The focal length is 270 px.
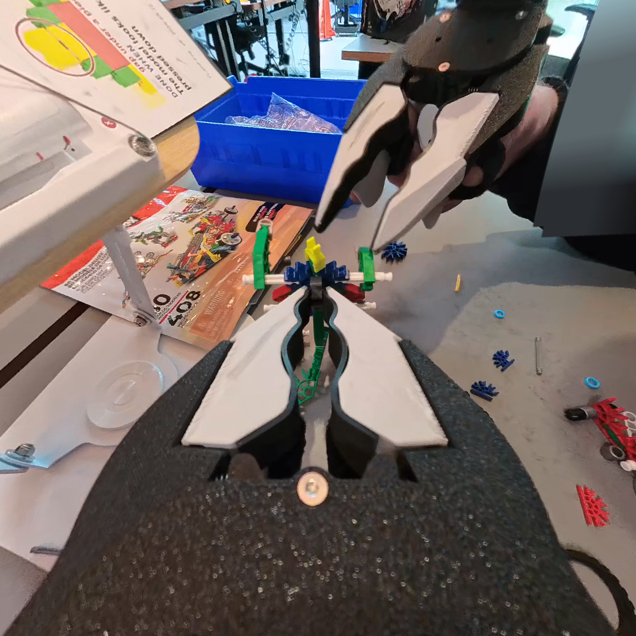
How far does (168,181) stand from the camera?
16.8 cm

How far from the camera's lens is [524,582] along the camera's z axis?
0.040 meters

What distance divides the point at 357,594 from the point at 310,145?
396mm

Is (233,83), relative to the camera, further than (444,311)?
Yes

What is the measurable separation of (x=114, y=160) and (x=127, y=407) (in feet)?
0.631

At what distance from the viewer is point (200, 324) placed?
27.5 centimetres

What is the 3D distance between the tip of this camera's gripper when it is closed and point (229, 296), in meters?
0.165

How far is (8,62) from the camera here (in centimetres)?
12.8

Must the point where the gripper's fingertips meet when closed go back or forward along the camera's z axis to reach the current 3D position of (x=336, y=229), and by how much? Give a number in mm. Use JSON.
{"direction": "forward", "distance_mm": 227}

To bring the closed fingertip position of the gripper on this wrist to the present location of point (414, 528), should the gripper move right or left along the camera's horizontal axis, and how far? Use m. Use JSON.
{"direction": "right", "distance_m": 0.016}

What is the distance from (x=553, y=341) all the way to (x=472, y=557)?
0.982 feet

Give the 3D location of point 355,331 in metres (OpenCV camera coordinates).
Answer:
(0.014, 0.005, 0.100)

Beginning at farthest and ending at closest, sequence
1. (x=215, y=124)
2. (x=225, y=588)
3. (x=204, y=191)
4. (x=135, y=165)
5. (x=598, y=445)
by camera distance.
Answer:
(x=204, y=191), (x=215, y=124), (x=598, y=445), (x=135, y=165), (x=225, y=588)

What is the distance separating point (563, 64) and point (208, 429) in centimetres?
201.5

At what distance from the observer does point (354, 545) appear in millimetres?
44

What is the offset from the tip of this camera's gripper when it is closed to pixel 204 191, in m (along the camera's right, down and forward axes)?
(-0.195, -0.202, 0.305)

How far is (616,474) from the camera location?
0.195 meters

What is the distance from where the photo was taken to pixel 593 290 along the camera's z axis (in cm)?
29.4

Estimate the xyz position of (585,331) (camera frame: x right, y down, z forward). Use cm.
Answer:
(26.6, 1.3, 26.5)

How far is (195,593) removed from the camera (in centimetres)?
3.9

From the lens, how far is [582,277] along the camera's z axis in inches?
12.07

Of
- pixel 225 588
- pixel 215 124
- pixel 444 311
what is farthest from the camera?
pixel 215 124

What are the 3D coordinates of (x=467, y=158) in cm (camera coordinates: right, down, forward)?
(7.8, -8.3, 13.9)

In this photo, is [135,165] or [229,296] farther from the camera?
[229,296]

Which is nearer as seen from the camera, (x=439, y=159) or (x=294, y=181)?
(x=439, y=159)

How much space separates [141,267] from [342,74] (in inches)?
154.71

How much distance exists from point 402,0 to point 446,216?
147.0cm
